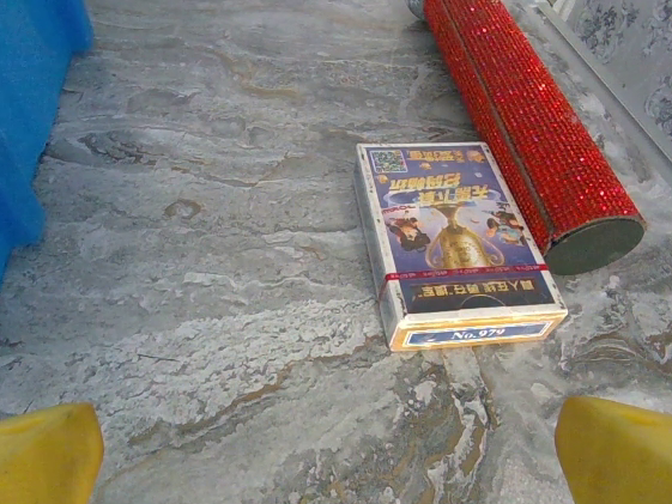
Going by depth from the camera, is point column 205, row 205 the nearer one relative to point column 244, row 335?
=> nope
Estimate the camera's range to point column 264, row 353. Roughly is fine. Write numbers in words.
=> six inches
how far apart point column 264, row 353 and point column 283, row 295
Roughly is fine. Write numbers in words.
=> one inch
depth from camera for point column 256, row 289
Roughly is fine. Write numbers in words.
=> seven inches
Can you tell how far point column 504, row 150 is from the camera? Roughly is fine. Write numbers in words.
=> eight inches
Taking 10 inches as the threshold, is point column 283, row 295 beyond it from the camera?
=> nope
